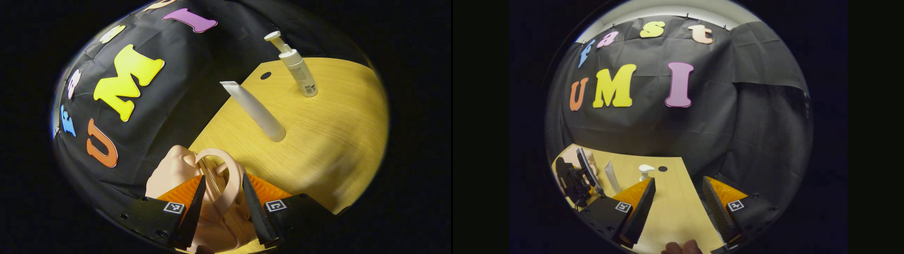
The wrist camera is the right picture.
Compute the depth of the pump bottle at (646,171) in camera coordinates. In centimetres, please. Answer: 36.0
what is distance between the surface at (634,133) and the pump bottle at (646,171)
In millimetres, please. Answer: 451
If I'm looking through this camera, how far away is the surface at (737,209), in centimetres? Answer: 6.0
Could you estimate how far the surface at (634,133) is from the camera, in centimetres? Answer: 74.1
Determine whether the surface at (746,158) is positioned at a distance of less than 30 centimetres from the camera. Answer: no
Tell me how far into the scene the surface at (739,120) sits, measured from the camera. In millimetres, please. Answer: 780
